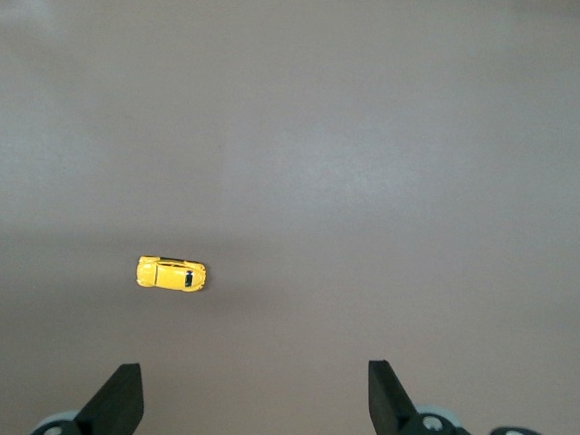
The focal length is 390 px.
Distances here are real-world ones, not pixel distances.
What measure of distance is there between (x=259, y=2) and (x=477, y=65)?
1.150 feet

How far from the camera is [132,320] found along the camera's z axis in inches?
24.02

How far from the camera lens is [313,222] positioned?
61.0 centimetres

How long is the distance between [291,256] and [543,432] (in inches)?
20.24

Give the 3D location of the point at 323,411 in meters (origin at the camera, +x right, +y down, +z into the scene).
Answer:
(0.056, 0.320, 0.624)

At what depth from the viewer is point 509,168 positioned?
2.016 ft

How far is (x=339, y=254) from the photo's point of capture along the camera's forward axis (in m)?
0.614

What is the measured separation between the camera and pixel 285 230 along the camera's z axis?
2.001ft

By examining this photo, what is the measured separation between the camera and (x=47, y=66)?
589 mm

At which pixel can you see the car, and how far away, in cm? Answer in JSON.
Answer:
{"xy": [172, 274], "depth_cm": 56.7}

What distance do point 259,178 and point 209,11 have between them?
266mm

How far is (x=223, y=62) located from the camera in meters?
0.596

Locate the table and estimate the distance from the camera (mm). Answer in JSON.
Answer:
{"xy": [256, 380], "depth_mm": 619}

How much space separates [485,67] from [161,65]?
0.503 m

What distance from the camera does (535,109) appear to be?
612mm

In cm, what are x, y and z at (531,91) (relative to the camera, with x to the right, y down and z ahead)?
(37.8, -19.7, 61.0)
